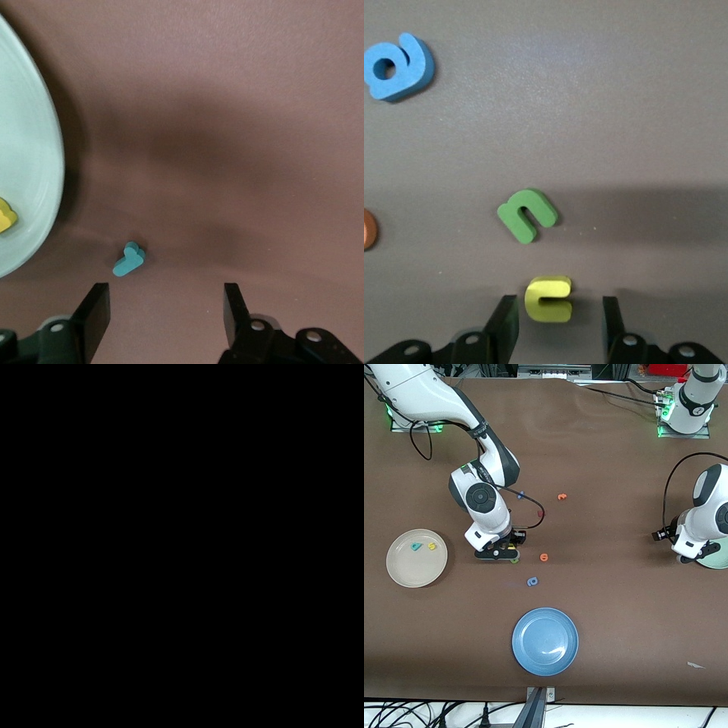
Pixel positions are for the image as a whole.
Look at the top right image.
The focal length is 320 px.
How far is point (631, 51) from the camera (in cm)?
15.4
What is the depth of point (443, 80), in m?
0.161
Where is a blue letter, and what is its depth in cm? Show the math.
Location: (398, 66)
Endpoints: (364, 81), (430, 54)
Size in pixels = √((430 − 364)² + (81 − 54)²) = 71 px
True size ≈ 3.5 cm
Depth = focal length × true size ÷ size in pixels = 320 × 3.5 ÷ 71 = 15.8 cm
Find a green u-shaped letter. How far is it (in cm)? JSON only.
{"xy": [515, 216], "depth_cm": 16.1}
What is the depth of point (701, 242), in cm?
16.6
